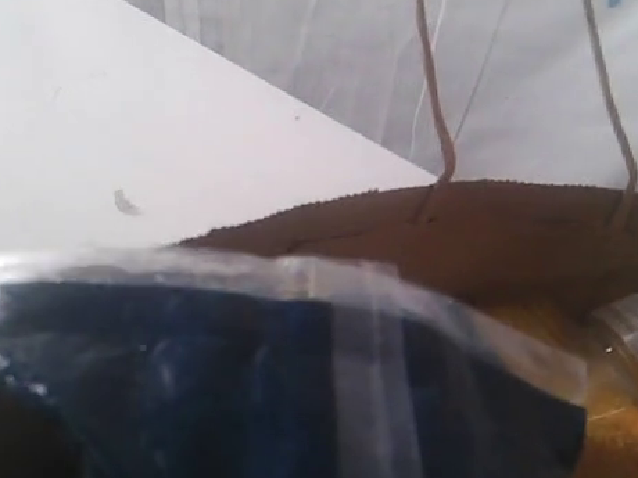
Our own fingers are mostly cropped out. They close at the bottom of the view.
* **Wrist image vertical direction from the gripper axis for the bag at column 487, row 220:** Up
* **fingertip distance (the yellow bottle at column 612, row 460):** 12 centimetres
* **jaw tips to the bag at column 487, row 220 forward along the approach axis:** 12 centimetres
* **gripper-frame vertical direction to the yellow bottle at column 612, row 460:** Down
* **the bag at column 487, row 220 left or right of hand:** Right
